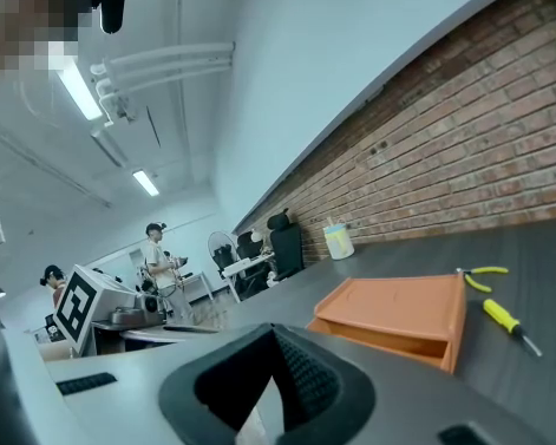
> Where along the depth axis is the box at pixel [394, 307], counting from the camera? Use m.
0.23
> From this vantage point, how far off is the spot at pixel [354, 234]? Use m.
1.12
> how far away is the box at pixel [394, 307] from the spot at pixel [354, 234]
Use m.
0.95
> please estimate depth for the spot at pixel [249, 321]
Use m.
0.54
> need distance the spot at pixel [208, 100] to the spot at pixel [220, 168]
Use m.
1.20
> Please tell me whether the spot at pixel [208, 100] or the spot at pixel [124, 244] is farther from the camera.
spot at pixel [124, 244]
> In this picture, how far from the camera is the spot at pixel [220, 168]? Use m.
3.10
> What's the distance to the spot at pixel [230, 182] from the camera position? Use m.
2.84
